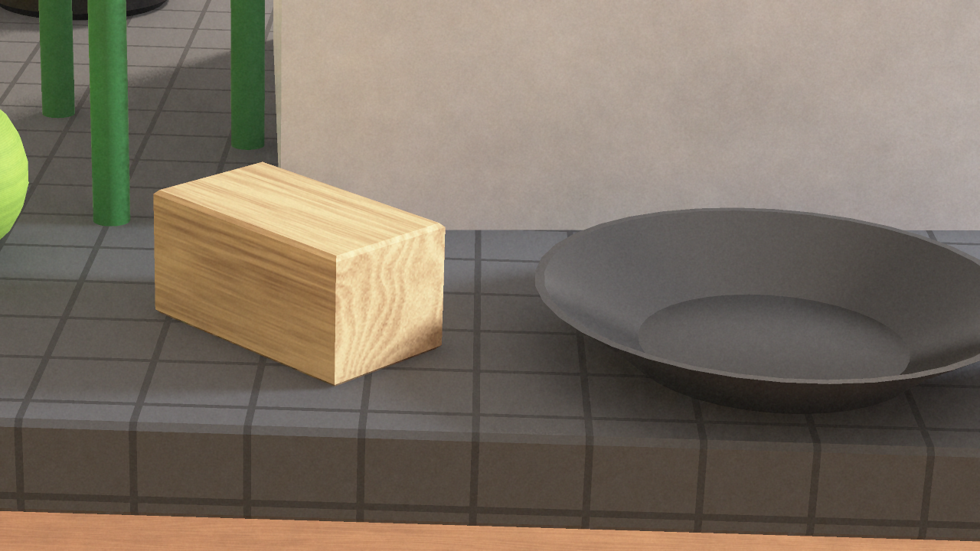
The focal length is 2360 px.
Of pixel (59, 84) and the plate at pixel (769, 304), the one nearer the lens is the plate at pixel (769, 304).
Of pixel (243, 375) and pixel (757, 102), the one sitting further away is pixel (757, 102).
The block at pixel (299, 271) lies at roughly 706 mm from the camera.
